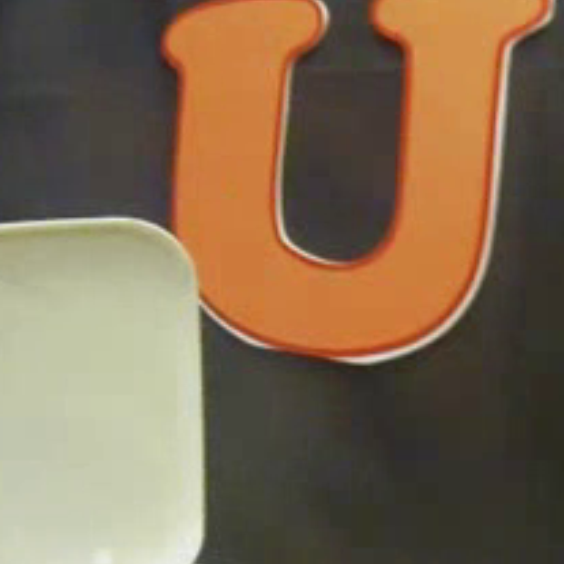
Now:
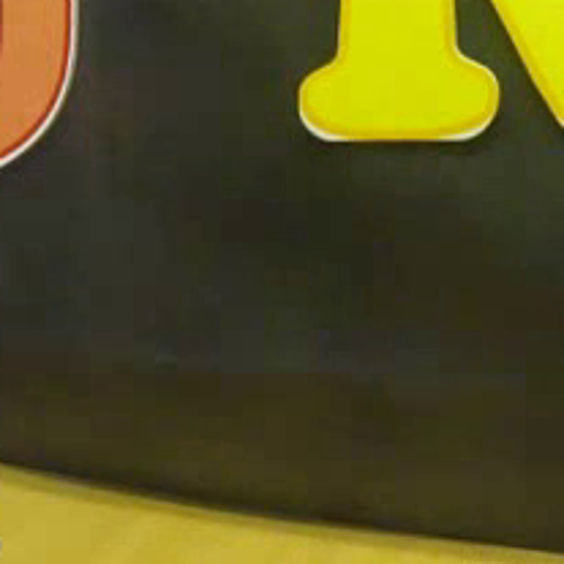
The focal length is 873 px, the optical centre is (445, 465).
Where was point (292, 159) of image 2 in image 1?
out of view
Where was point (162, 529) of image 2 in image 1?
out of view
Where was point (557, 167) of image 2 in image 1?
out of view
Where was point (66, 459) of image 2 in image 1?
out of view
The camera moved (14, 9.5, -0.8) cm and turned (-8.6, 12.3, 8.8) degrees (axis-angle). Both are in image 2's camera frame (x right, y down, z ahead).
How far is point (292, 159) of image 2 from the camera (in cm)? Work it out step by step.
Same point in image 1: out of view, so can't triangulate
Estimated depth ~ 48.3 cm
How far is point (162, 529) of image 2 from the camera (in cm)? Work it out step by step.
Same point in image 1: out of view, so can't triangulate
Estimated depth ~ 66.0 cm
